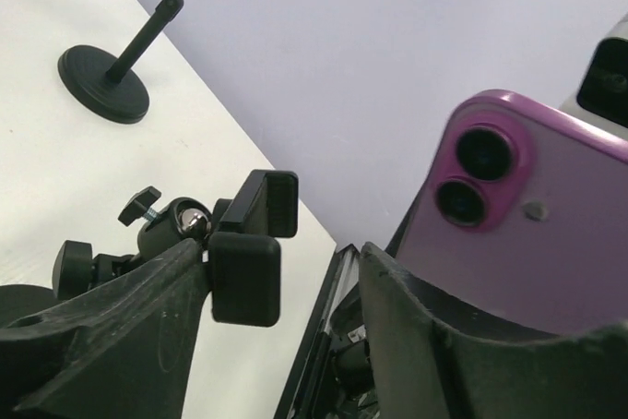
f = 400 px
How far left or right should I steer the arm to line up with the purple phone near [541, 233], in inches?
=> I'd say 2.6 inches to the right.
